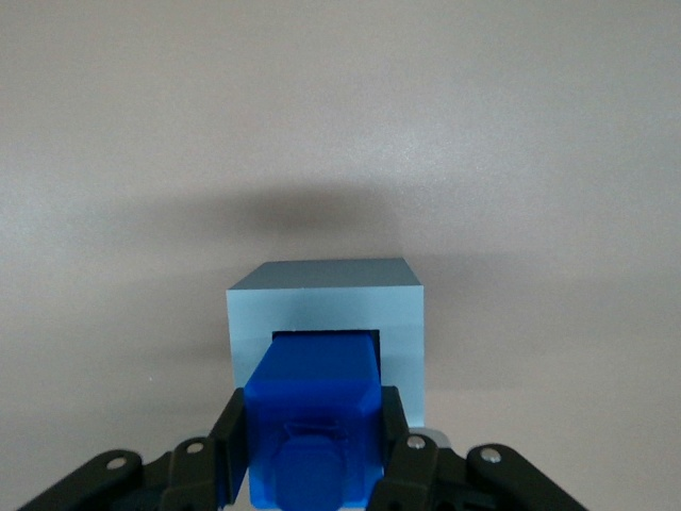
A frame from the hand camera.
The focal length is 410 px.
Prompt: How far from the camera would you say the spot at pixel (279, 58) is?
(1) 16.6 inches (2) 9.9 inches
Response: 2

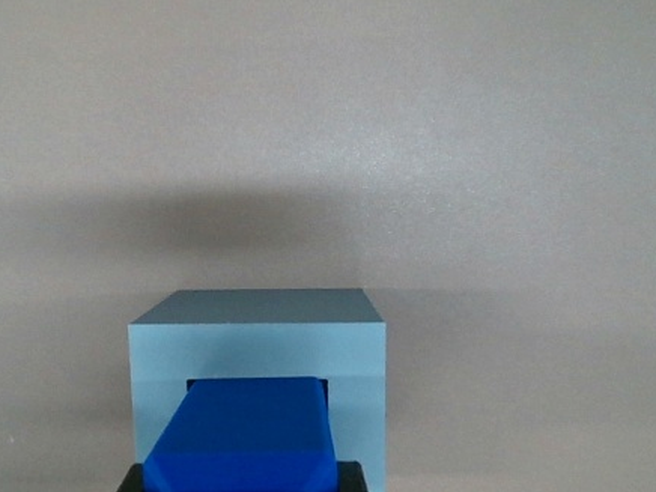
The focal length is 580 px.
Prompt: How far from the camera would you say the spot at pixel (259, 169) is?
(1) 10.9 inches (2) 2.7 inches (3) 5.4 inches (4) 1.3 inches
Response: 1

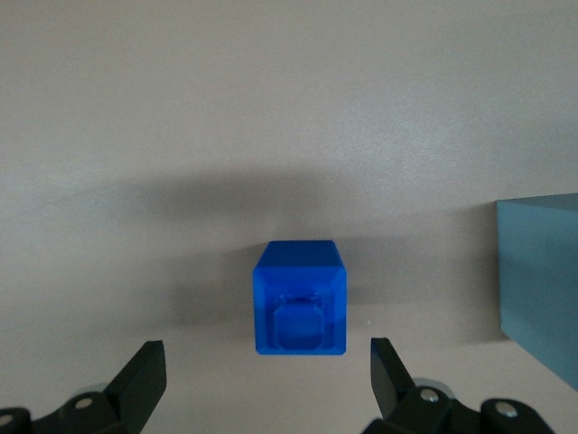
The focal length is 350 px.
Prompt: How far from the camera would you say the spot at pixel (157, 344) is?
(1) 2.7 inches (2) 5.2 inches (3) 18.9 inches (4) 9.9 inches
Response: 2

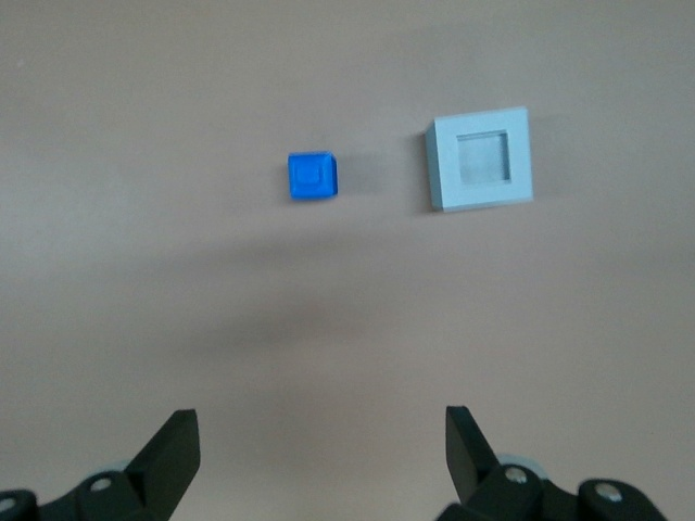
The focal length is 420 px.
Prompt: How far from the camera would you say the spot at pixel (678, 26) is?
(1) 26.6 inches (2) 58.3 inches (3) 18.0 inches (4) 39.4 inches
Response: 3

